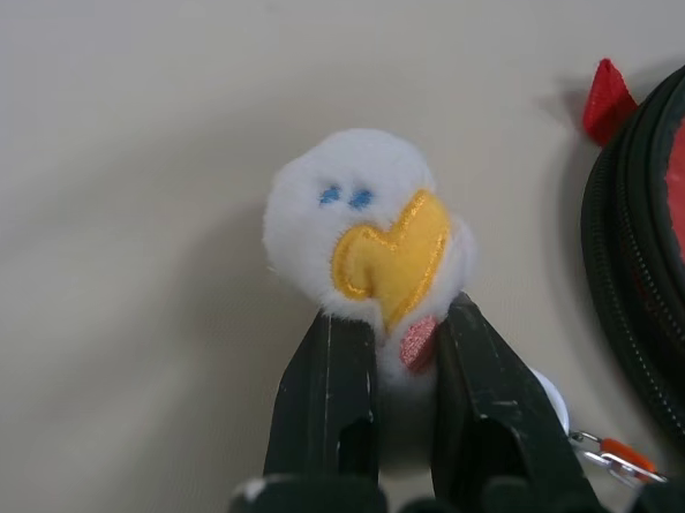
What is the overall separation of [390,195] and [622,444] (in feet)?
0.29

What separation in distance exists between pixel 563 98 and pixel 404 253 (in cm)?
12.6

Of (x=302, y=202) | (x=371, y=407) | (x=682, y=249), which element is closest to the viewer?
(x=371, y=407)

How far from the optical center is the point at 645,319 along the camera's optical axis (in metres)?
0.11

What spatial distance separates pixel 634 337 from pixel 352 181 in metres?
0.09

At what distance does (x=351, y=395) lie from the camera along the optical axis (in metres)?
0.06

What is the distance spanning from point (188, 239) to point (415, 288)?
6.4cm

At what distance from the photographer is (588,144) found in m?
0.15

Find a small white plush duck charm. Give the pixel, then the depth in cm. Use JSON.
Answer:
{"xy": [364, 239], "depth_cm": 7.5}

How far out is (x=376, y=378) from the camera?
0.210ft

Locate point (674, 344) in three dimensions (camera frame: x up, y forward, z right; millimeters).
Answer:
(-21, 105, 79)

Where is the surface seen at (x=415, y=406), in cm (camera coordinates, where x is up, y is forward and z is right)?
(-2.4, 7.2, 1.2)

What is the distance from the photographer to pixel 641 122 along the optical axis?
130mm

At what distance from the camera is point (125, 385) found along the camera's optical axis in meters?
0.10

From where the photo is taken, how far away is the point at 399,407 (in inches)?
2.81

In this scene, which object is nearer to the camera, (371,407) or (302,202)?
(371,407)

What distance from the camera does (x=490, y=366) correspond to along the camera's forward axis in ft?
0.22

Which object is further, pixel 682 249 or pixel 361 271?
pixel 682 249
